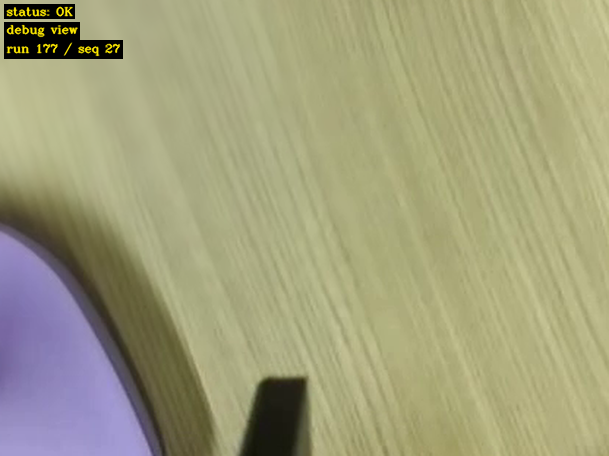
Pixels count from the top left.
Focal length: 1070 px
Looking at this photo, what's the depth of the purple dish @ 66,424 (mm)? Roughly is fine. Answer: 466
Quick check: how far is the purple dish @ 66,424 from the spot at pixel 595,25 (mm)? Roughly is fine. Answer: 272
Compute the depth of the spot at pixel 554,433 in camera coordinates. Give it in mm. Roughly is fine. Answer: 412
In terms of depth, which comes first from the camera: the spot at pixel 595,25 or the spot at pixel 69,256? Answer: spot at pixel 595,25
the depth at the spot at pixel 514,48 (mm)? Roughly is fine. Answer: 383
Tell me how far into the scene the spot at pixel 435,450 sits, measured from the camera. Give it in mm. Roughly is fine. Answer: 428
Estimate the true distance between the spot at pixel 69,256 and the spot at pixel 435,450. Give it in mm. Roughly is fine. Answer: 169
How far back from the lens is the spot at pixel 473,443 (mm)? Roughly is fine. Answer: 422
